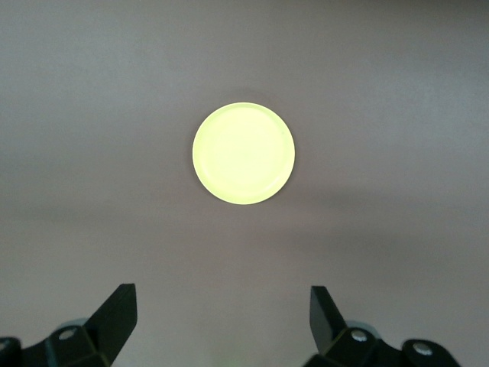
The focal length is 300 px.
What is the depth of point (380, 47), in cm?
51.6
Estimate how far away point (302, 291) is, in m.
0.613
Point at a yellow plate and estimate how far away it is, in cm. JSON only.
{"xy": [243, 152], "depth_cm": 54.8}
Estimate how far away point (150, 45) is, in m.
0.512
